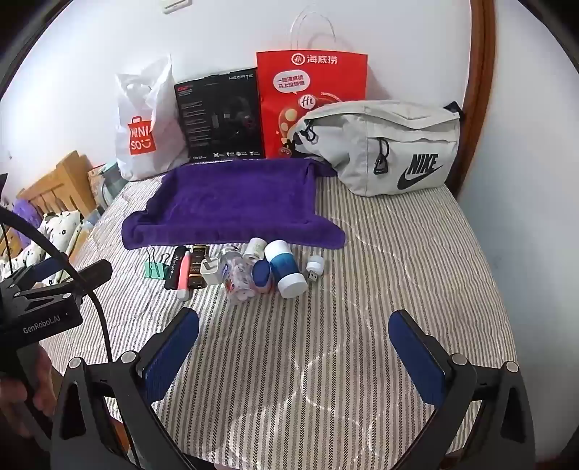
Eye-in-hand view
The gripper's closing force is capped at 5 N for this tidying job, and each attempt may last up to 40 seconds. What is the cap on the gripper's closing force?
The gripper's closing force is capped at 5 N.
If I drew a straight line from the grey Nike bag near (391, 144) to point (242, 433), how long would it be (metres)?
0.480 m
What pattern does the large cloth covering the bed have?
Narrow stripes
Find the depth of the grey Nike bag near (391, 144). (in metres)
0.342 m
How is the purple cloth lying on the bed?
Spread out flat
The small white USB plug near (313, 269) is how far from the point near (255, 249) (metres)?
0.085 m
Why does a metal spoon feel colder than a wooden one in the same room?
Metal conducts heat away from your hand faster than wood does.
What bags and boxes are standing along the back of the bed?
There is a white plastic bag, a black box, a red paper bag and a pale grey sports bag.
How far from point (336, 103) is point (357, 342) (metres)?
0.383 m
